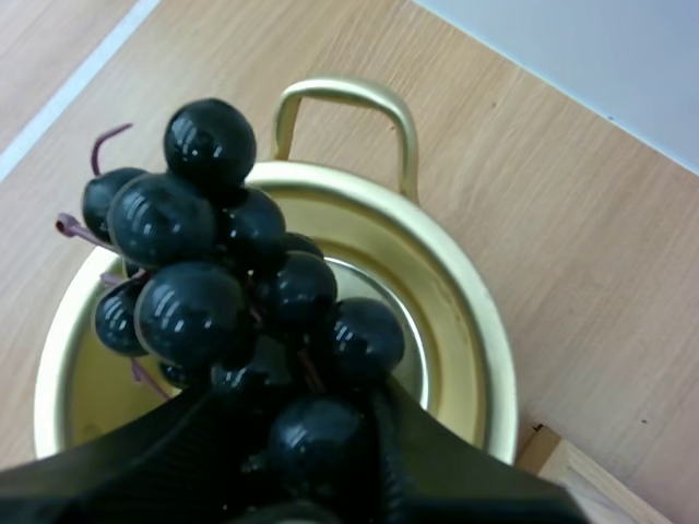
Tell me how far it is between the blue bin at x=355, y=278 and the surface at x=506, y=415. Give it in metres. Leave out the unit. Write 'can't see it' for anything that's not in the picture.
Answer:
can't see it
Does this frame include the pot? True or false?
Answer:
true
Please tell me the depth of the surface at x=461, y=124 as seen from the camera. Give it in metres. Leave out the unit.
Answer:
0.226
